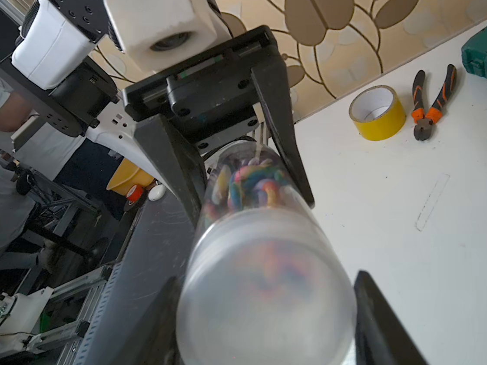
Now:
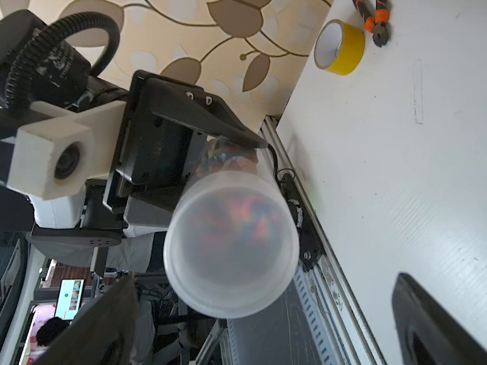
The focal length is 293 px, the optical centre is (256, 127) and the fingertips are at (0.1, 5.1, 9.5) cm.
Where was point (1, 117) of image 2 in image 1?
out of view
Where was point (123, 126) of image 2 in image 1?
[210, 52]
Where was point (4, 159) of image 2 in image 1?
out of view
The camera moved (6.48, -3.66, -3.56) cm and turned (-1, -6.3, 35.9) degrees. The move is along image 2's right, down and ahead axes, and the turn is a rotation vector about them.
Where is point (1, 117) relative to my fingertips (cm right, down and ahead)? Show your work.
Same point in image 1: out of view, so can't triangulate
Estimated depth ≈ 13.4 cm
Right of the camera = (x − centre x) × depth ÷ focal length = (1 − 256) × 13.4 ÷ 293 = -11.7 cm
Down from the camera = (y − centre y) × depth ÷ focal length = (117 − 127) × 13.4 ÷ 293 = -0.5 cm
From the fingertips = (right, down, depth) − fingertips = (-11.7, -0.5, 13.4) − (0.1, 5.1, 9.5) = (-11.8, -5.6, 3.9) cm
Would the fingertips close on that exact spot? no
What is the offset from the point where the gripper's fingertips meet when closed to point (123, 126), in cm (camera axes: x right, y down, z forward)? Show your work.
Same point in image 1: (210, 52)
Lens distortion: small
Without the rotation = (210, 52) rotated by (1, 6.3, -35.9) degrees = (204, 79)
Parallax in x = 204 − 123 = 81 px
Pixels from centre = 204 − 256 = -52 px
Depth = (focal length × move right − pixels from centre × move ahead) ÷ parallax = (293 × 6.48 − (-52) × (-3.56)) ÷ 81 = (1898.64 − 185.12) ÷ 81 = 1713.52 ÷ 81 = 21.2 cm
Right of the camera = (x − centre x) × depth ÷ focal length = (123 − 256) × 21.2 ÷ 293 = -9.6 cm
Down from the camera = (y − centre y) × depth ÷ focal length = (126 − 127) × 21.2 ÷ 293 = -0.1 cm
From the fingertips = (right, down, depth) − fingertips = (-9.6, -0.1, 21.2) − (0.1, 5.1, 9.5) = (-9.7, -5.2, 11.7) cm
Would the fingertips close on that exact spot? no
